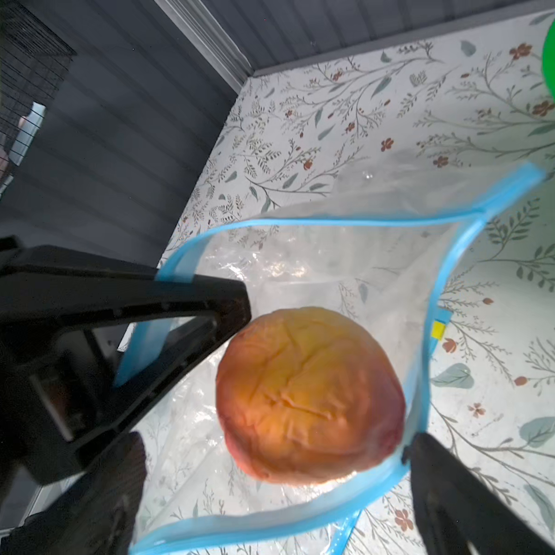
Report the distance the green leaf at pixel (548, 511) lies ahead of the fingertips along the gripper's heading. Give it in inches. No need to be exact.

2 in more.

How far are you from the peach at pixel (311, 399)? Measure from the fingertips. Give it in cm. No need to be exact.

Distance is 2 cm.

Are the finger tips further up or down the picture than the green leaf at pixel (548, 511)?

In the picture, the finger tips appear further up.

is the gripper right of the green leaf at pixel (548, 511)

No

